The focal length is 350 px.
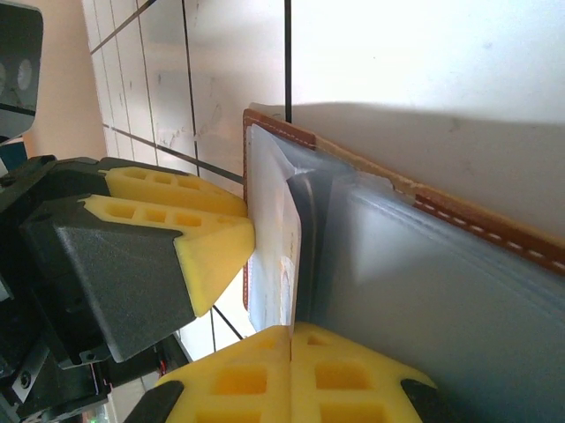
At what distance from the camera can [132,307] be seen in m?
0.120

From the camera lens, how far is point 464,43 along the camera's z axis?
70 millimetres

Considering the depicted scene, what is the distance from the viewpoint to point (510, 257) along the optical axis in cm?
6.4

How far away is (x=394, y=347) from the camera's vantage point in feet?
0.272

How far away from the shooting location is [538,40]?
0.197ft

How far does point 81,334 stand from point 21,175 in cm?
7.0

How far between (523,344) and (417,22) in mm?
69

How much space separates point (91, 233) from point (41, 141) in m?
0.553

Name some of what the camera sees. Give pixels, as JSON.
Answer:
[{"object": "whitish credit card", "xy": [291, 251]}]

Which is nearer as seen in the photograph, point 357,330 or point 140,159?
point 357,330

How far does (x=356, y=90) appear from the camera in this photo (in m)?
0.097

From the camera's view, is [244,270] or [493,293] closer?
[493,293]

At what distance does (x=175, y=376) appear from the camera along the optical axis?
0.215ft

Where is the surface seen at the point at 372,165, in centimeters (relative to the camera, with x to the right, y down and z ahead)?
(2.5, -1.4, 9.4)

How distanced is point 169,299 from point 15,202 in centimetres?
5.9

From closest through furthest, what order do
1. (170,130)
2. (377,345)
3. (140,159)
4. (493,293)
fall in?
(493,293) < (377,345) < (170,130) < (140,159)

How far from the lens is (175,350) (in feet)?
1.196

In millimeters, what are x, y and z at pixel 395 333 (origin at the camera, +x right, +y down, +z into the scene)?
(27, 28, 82)
